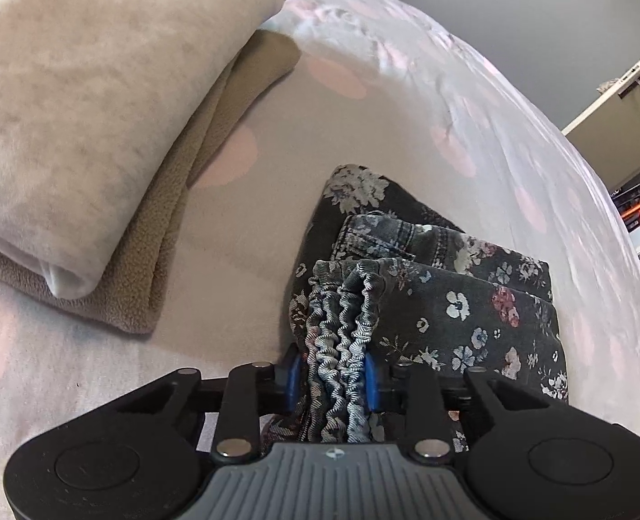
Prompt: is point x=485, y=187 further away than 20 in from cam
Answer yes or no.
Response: no

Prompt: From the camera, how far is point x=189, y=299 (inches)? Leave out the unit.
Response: 6.3

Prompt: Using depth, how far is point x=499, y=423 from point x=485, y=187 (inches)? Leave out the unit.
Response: 13.7

